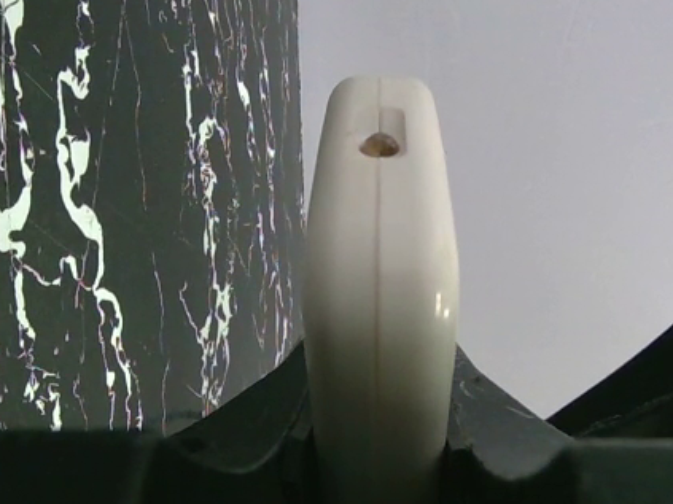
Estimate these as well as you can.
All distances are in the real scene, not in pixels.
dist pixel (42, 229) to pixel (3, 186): 2.4 cm.
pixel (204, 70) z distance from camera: 38.3 cm.
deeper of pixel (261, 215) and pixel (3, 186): Pixel (261, 215).
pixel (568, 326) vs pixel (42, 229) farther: Pixel (568, 326).
